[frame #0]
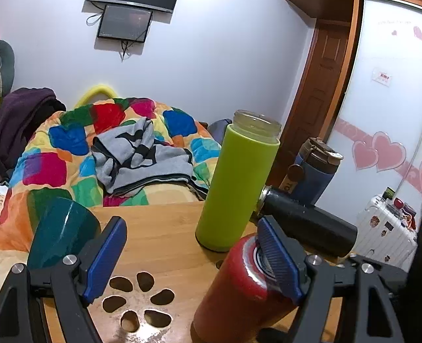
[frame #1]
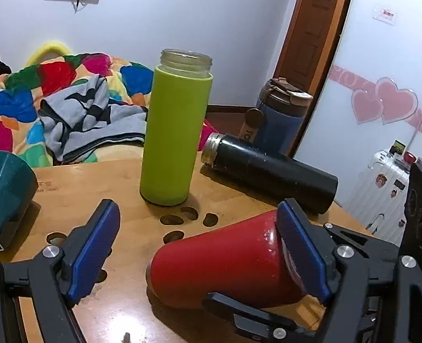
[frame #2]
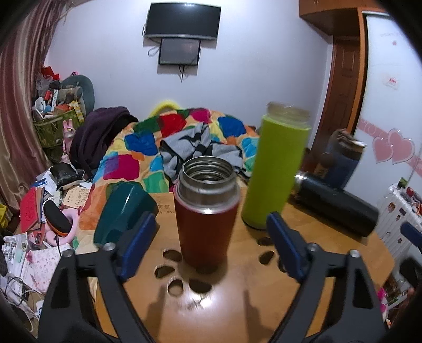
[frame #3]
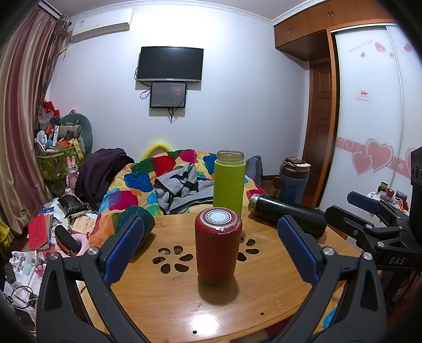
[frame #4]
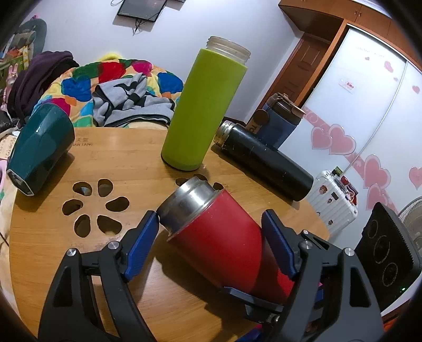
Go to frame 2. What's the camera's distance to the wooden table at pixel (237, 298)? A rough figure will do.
0.14 meters
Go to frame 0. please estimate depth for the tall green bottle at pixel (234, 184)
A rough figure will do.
0.22 meters
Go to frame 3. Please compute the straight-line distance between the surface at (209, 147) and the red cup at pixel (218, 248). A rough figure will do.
1.89 meters
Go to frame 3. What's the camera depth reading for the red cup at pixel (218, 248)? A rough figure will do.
0.18 meters
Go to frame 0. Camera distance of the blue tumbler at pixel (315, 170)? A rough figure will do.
0.32 meters
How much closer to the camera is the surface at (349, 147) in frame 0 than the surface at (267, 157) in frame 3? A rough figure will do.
1.07 meters
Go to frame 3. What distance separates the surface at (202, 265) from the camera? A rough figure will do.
0.20 meters
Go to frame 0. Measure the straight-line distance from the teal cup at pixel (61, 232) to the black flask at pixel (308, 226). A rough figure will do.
0.34 meters
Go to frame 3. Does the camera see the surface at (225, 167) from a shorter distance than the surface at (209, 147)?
yes
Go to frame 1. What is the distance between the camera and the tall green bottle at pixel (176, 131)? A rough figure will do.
0.25 meters
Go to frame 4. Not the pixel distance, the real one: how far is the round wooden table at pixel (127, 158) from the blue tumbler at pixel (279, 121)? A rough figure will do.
0.27 meters
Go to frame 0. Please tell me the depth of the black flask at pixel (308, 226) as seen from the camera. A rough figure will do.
0.30 meters
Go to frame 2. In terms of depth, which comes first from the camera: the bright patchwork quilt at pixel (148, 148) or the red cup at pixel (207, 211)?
the red cup
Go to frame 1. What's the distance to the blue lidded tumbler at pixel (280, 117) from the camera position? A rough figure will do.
0.35 meters
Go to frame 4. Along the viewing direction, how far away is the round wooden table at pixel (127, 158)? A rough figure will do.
0.20 meters
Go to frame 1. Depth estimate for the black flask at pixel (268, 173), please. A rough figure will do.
0.34 meters
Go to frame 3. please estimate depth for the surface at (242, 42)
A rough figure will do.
1.64 meters
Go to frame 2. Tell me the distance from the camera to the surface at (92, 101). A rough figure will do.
1.23 meters
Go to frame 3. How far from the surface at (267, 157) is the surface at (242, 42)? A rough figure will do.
1.71 meters
